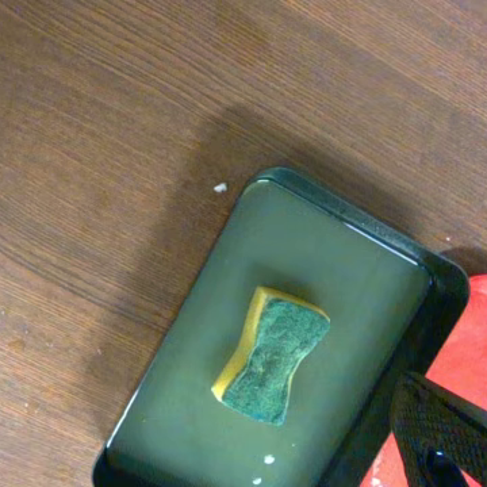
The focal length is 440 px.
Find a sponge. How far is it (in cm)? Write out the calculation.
Position in the image: (284, 330)
Opposite edges: (245, 415), (297, 297)
Span in pixels = sqrt((297 - 245)^2 + (415 - 297)^2) = 129 px
Physical span ≈ 9.7 cm
Distance = focal length * physical span / span in pixels = 440 * 9.7 / 129 = 33.1 cm
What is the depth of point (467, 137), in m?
0.349
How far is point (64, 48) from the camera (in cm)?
32.0
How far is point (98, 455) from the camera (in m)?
0.352
